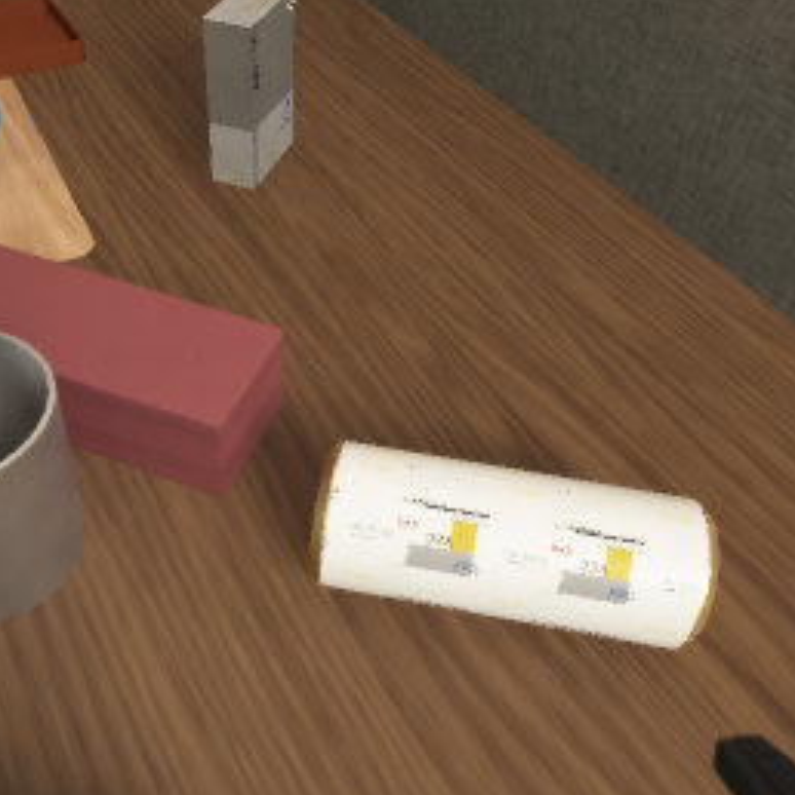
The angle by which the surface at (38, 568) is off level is 88°.
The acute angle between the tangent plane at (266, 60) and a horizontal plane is 90°.
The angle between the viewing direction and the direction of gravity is 45°.
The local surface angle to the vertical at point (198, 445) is 0°.
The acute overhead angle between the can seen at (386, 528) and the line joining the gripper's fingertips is 12°.
